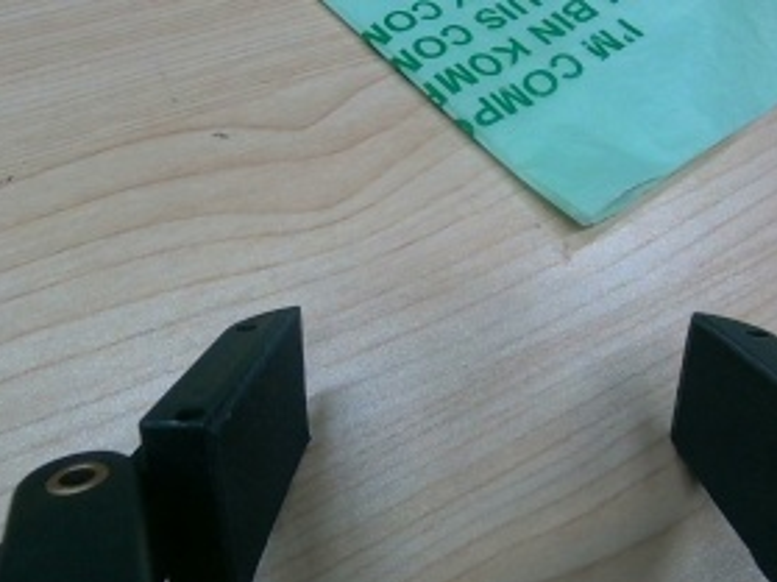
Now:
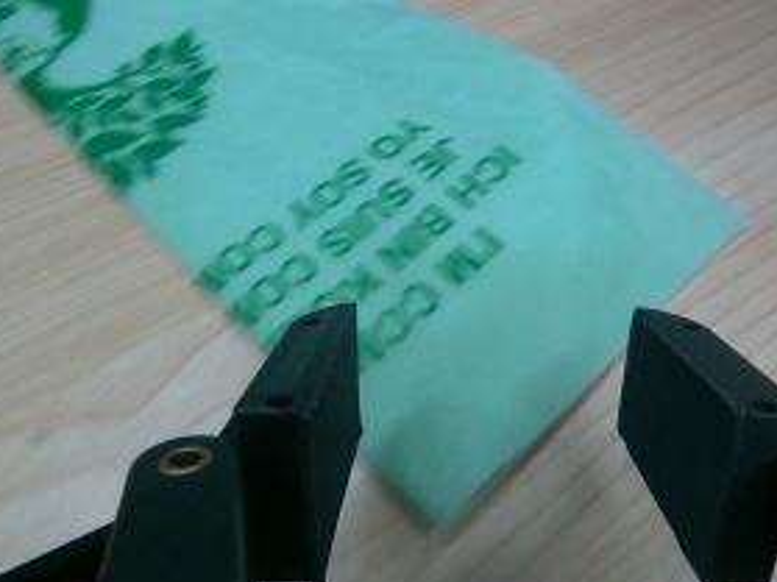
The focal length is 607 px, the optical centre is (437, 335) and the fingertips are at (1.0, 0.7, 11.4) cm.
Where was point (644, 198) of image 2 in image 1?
[769, 17]
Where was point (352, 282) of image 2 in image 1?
[505, 49]
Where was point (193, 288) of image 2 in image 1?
[360, 44]
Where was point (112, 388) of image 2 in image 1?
[287, 108]
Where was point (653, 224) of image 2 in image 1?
[776, 37]
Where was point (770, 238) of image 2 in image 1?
out of view
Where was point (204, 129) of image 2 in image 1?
out of view
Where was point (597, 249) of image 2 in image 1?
[727, 45]
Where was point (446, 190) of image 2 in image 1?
out of view
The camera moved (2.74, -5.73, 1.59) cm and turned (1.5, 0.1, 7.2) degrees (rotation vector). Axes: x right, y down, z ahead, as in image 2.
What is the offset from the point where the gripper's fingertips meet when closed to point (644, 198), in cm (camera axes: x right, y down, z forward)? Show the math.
Same point in image 1: (769, 17)
Lens distortion: small
Corrected for the turn = (769, 17) rotated by (-1.5, -0.1, -7.2) degrees = (722, -1)
Disparity in y = -1 - 198 = -199 px
Pixels from centre = -1 - 335 = -336 px
Depth = (focal length * move down - pixels from centre * move ahead) / disparity = (607 * (-5.73) - (-336) * 1.59) / (-199) = (-3478.11 - (-534.24)) / (-199) = -2943.87 / (-199) = 14.8 cm
Right of the camera = (x - centre x) * depth / focal length = (644 - 437) * 14.8 / 607 = 5.0 cm
Down from the camera = (y - centre y) * depth / focal length = (198 - 335) * 14.8 / 607 = -3.3 cm
Offset = (right, down, depth) - fingertips = (5.0, -3.3, 14.8) - (1.0, 0.7, 11.4) = (4.0, -4.0, 3.4) cm
Would the fingertips close on that exact spot? no
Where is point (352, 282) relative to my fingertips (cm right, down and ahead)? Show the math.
Same point in image 1: (505, 49)
Lens distortion: small
Corrected for the turn = (505, 49) rotated by (-1.5, -0.1, -7.2) degrees = (468, 62)
Disparity in y = 62 - 282 = -220 px
Pixels from centre = 62 - 335 = -273 px
Depth = (focal length * move down - pixels from centre * move ahead) / disparity = (607 * (-5.73) - (-273) * 1.59) / (-220) = (-3478.11 - (-434.07)) / (-220) = -3044.04 / (-220) = 13.8 cm
Right of the camera = (x - centre x) * depth / focal length = (352 - 437) * 13.8 / 607 = -1.9 cm
Down from the camera = (y - centre y) * depth / focal length = (282 - 335) * 13.8 / 607 = -1.2 cm
Offset = (right, down, depth) - fingertips = (-1.9, -1.2, 13.8) - (1.0, 0.7, 11.4) = (-2.9, -1.9, 2.4) cm
Would the fingertips close on that exact spot? no
